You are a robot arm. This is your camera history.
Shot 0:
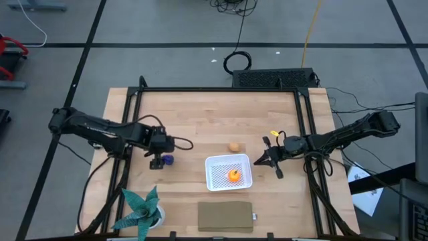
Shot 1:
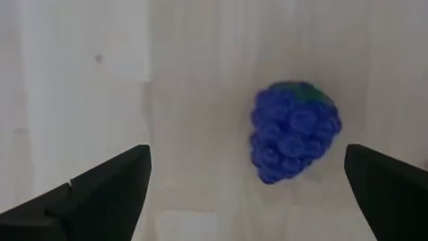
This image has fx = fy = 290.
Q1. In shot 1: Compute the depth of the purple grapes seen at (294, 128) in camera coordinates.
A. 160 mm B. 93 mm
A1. A

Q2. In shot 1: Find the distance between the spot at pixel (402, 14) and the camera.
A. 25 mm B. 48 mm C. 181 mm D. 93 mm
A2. C

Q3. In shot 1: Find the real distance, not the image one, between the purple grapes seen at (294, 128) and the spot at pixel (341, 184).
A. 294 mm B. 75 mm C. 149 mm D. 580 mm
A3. B

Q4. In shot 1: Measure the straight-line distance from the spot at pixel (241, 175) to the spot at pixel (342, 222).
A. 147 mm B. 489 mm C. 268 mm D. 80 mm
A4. D

